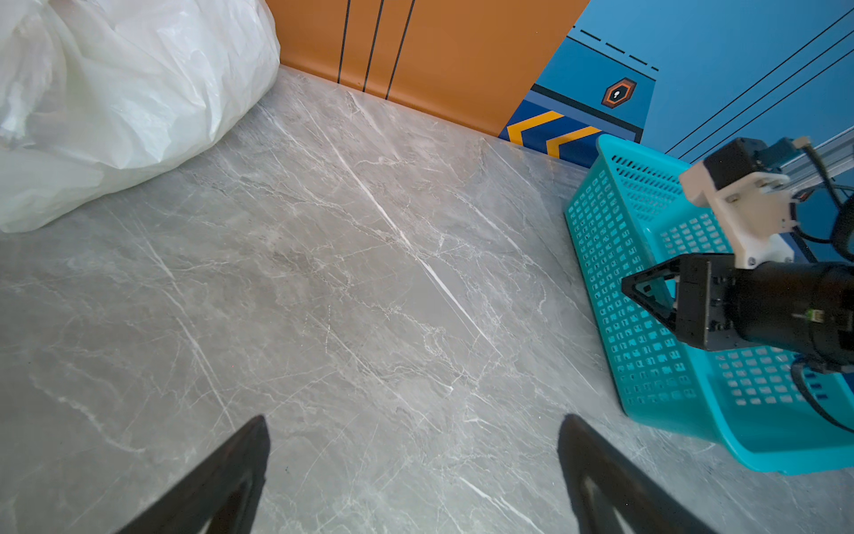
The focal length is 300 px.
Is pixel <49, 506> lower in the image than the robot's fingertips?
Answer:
yes
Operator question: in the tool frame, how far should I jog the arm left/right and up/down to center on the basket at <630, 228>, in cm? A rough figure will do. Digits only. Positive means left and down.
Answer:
[-24, 3]
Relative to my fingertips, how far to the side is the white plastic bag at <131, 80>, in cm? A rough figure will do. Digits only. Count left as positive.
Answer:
19
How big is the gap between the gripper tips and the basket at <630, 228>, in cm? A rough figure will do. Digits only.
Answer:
35
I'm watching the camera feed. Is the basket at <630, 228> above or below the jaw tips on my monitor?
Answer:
above
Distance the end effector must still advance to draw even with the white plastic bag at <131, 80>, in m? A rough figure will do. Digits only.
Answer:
0.17
